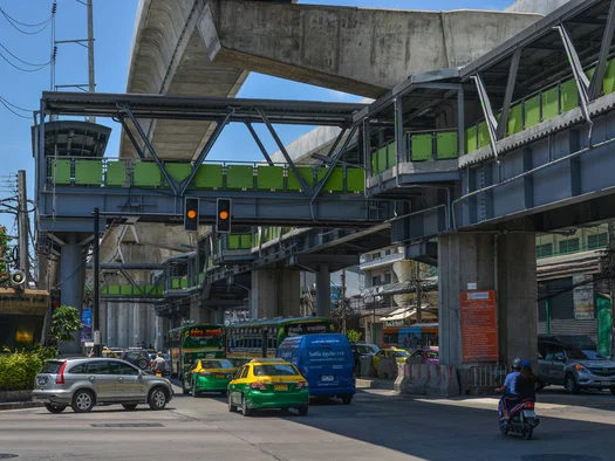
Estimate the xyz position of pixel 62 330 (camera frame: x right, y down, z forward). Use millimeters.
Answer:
(-9483, 3880, 37445)

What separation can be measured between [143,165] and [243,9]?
8034 millimetres

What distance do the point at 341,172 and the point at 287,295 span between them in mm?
24917

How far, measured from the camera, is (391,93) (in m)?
34.0

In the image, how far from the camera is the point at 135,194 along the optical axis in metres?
38.1

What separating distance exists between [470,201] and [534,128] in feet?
20.0

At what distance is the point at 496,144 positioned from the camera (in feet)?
93.7

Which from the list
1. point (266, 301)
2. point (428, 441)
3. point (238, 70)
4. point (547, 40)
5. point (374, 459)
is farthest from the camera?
point (266, 301)

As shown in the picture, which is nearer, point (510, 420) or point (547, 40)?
point (510, 420)

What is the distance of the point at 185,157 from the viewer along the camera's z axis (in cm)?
6540

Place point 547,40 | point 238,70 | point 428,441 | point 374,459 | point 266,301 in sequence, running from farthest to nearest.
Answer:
point 266,301 → point 238,70 → point 547,40 → point 428,441 → point 374,459

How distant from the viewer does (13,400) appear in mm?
31506

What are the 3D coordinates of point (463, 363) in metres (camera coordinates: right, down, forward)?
(5.49, 4.68, 34.23)

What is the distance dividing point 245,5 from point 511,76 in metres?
10.6

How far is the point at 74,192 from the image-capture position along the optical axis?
37.6 metres

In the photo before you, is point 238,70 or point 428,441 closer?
point 428,441

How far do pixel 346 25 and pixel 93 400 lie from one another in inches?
626

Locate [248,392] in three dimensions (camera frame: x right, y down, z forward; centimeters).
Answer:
(-156, 433, 2586)

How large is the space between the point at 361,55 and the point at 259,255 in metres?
28.5

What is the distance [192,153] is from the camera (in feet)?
213

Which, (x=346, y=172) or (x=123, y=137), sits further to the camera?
(x=123, y=137)

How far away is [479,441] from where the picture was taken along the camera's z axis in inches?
724

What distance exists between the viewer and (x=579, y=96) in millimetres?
23335
